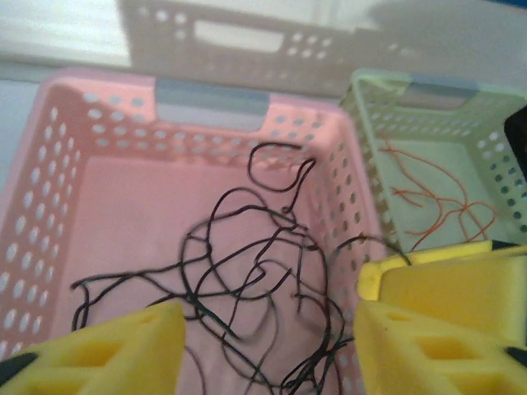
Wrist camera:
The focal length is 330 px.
Query: left/right distance from the fingertips to the pink basket at [49, 164]
Result: 5.2 inches to the left
Query: Ignoring left-right and up-down, how far ahead of the fingers along the gripper's pointing direction is the pink basket at [49, 164]?
Result: 4.4 inches
Query: In the tool frame, what's the up-or-down component of the offset to the pink basket at [49, 164] from the tool axis?
Result: 0.2 inches up
